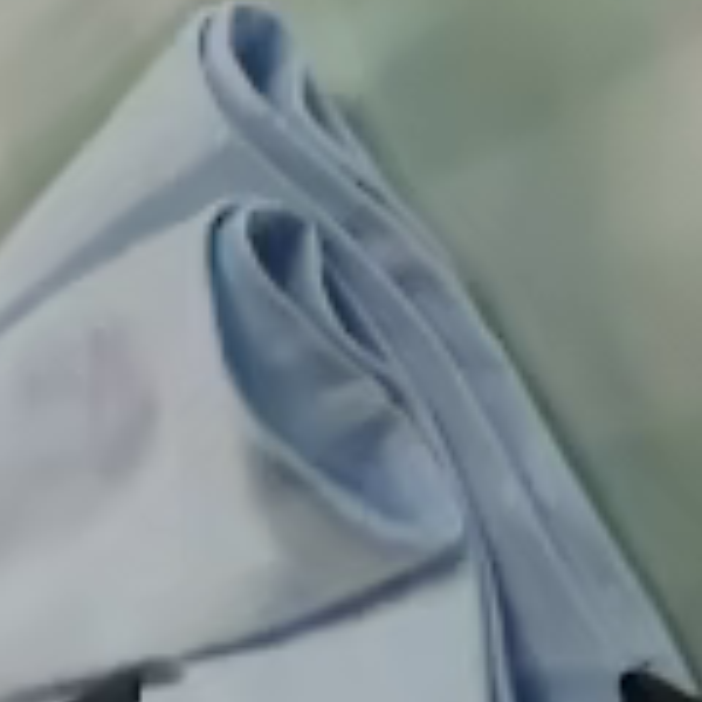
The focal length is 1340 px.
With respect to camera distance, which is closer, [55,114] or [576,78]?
[576,78]

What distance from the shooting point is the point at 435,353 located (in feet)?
0.629

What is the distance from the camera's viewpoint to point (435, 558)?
19.8cm

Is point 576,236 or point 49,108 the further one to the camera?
point 49,108

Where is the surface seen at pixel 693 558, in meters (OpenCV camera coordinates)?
(0.046, 0.028, 0.178)

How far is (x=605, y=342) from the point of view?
0.581ft

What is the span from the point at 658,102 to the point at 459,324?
4.2 cm

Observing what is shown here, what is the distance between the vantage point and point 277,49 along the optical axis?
20.2 centimetres

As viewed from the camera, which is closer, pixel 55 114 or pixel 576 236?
pixel 576 236

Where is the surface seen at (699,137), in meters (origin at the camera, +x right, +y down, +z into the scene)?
(0.042, -0.026, 0.165)

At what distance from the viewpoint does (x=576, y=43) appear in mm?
173

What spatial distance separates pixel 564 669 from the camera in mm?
192

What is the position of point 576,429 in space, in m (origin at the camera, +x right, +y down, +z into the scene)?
(0.031, 0.011, 0.185)

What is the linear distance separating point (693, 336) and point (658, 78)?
32 mm

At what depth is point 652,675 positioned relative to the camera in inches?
7.33

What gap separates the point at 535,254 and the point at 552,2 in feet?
0.106

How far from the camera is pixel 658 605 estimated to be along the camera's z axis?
184 mm

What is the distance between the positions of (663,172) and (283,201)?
2.34 inches

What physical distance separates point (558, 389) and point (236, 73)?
6.7 centimetres

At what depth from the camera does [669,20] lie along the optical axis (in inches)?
6.51
